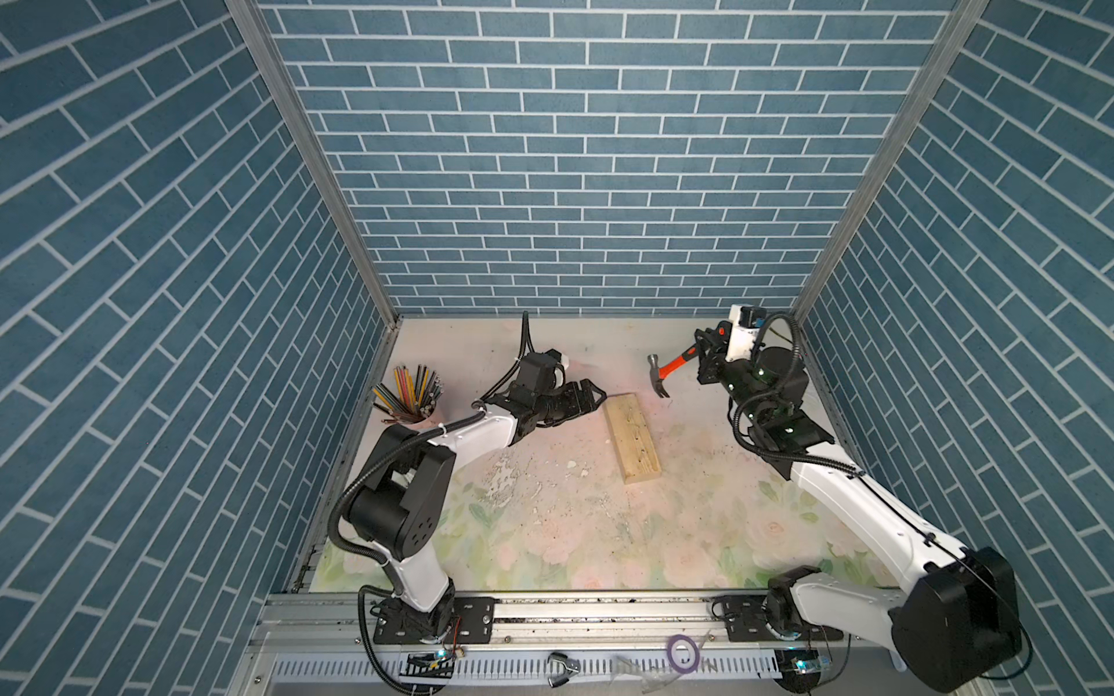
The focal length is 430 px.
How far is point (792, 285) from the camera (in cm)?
121.4
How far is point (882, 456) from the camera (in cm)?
93.7
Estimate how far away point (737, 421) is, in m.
0.637
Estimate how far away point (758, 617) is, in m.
0.750
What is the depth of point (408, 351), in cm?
117.5
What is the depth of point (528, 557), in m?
0.823
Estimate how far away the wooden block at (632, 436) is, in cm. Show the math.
Edge pixels: (620, 394), (643, 479)
Actual size ≈ 20.5 cm
Size in pixels = √((643 − 620)² + (479 − 394)²) = 88 px
Depth = focal length × actual size ÷ size in pixels = 430 × 20.5 ÷ 88 = 100.2 cm
